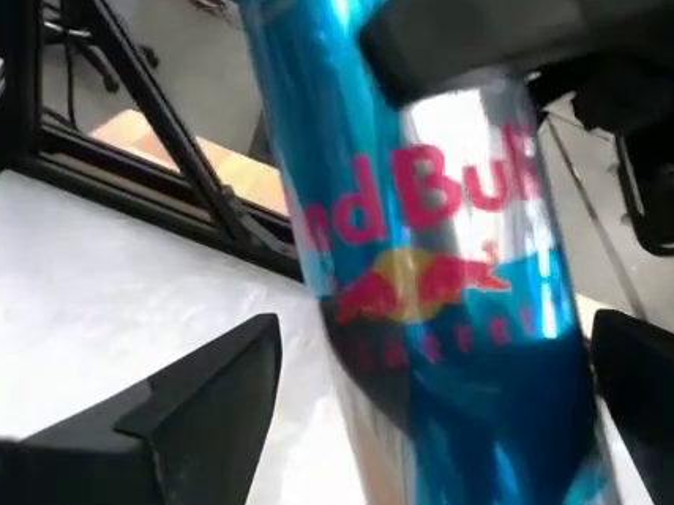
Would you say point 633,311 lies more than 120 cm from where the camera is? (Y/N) Y
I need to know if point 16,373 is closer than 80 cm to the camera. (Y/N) Y
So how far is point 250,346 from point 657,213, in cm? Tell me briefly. 13.7 cm or so.
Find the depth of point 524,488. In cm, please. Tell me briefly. Approximately 8.3 cm.
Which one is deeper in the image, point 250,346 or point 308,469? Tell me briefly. Point 308,469 is the farther one.
